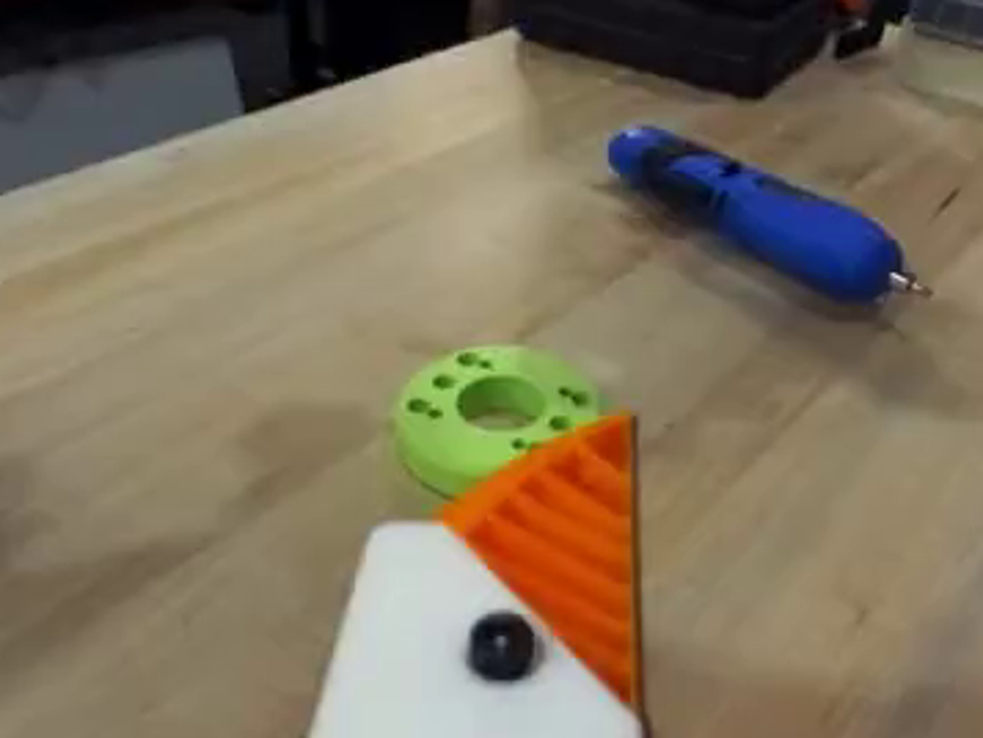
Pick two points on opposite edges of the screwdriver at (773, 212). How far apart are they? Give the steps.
Actual size ≈ 4.3 cm
Endpoints: (752, 253), (788, 185)
Size in the image = √((788 − 752)² + (253 − 185)²) = 77 px
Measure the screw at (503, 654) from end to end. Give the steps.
Actual size ≈ 1.0 cm
Endpoints: (503, 612), (503, 681)
Size in the image = 681 − 612 = 69 px
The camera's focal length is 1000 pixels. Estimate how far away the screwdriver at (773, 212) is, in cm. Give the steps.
Depth = focal length × actual size / size in the image = 1000 × 4.3 / 77 = 55.8 cm
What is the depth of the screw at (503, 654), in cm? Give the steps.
Depth = focal length × actual size / size in the image = 1000 × 1.0 / 69 = 14.5 cm
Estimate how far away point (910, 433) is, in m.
0.47
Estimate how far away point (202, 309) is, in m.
0.50
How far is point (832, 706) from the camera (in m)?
0.35
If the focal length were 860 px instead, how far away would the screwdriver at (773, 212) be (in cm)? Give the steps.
Depth = focal length × actual size / size in the image = 860 × 4.3 / 77 = 48.0 cm
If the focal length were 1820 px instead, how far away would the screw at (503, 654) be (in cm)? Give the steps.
Depth = focal length × actual size / size in the image = 1820 × 1.0 / 69 = 26.4 cm
